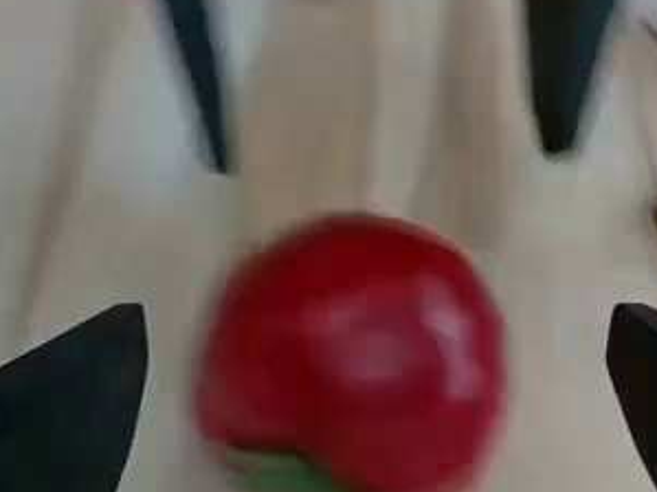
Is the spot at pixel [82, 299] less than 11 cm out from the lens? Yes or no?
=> No
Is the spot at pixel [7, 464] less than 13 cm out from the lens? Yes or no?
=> Yes
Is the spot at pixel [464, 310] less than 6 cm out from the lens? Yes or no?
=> No
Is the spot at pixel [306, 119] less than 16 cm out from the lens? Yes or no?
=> No
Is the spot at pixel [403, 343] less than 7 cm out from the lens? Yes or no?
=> No
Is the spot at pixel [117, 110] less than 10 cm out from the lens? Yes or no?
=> No
